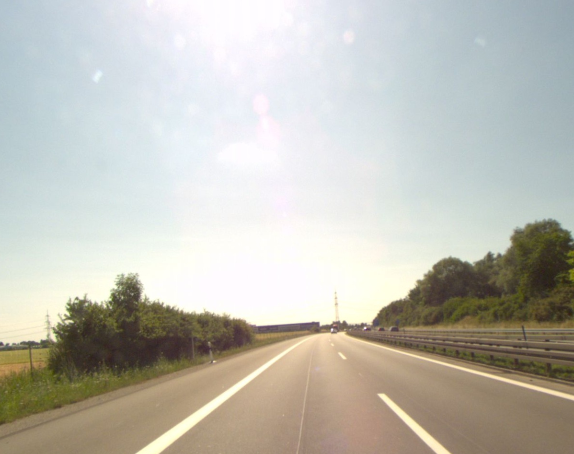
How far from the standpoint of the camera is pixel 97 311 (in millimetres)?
17209

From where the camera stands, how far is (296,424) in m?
7.06

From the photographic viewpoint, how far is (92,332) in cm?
1746

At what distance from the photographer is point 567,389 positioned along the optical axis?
9708 mm

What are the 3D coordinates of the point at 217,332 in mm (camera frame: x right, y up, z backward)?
(-5305, -8030, -32543)

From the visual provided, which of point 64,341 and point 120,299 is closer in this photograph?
point 64,341

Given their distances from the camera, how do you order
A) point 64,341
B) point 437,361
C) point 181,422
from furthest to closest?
1. point 437,361
2. point 64,341
3. point 181,422

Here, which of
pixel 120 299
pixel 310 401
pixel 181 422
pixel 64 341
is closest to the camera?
pixel 181 422

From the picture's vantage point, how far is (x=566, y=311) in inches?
1655

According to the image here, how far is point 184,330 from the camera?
25.1 m

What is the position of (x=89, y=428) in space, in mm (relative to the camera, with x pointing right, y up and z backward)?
(-3637, -3654, -7552)

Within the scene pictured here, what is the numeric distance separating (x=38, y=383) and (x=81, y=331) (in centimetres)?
413

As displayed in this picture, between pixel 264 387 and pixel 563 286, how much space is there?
45948 millimetres

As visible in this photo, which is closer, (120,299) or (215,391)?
(215,391)

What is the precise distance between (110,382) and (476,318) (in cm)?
6724

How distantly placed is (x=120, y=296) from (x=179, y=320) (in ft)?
13.6

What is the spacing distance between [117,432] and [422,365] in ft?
44.9

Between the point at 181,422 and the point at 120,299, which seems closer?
the point at 181,422

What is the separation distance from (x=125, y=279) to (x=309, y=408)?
15595 mm

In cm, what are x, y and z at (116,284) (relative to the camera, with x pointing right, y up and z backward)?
(-811, -284, -2110)

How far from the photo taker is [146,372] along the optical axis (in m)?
16.9

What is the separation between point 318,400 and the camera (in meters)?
9.28

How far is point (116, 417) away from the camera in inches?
329
